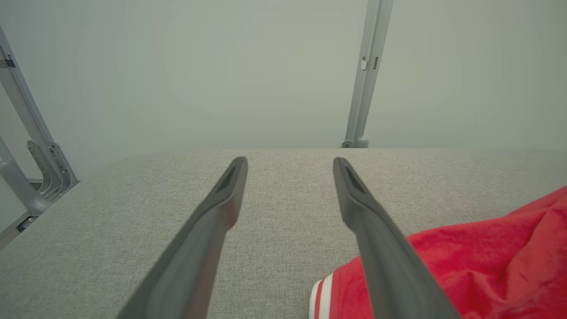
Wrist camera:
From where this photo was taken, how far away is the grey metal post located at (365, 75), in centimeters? 63.6 cm
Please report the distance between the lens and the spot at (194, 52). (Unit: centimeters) 57.8 cm
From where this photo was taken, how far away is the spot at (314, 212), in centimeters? 25.8 cm
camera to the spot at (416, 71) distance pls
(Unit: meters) 0.634 m
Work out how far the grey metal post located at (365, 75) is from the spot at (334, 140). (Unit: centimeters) 22.0 cm
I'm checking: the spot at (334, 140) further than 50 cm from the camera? Yes
